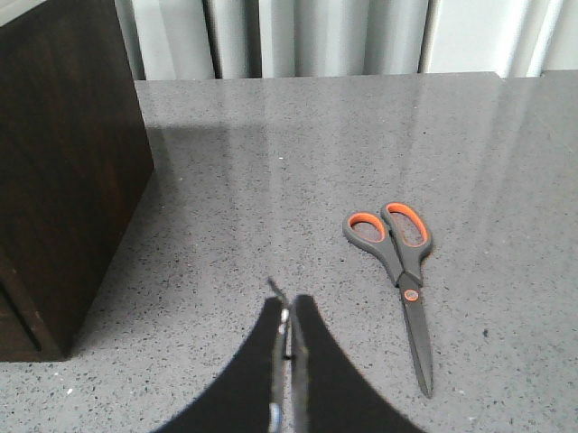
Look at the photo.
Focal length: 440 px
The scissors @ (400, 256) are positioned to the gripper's right.
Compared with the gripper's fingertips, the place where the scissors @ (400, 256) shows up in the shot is higher.
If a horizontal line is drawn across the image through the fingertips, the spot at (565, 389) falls below it.
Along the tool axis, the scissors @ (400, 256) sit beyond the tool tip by 24.7 centimeters.
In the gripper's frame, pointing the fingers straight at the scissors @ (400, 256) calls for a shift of 9.7 centimeters right and 10.5 centimeters down.
